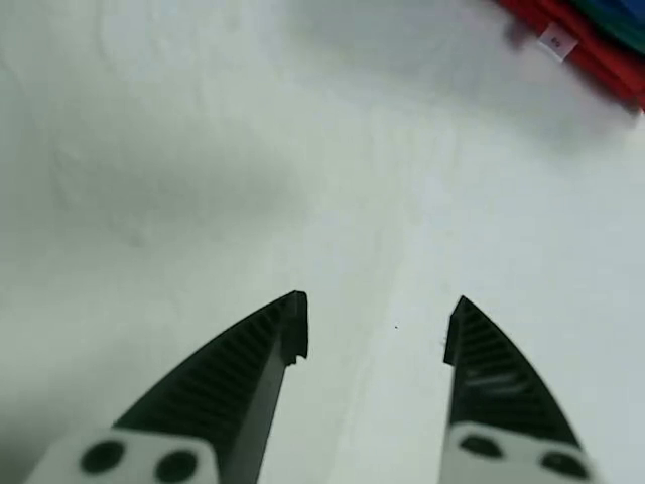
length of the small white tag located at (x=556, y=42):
0.6 inches
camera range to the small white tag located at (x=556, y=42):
7.6 inches
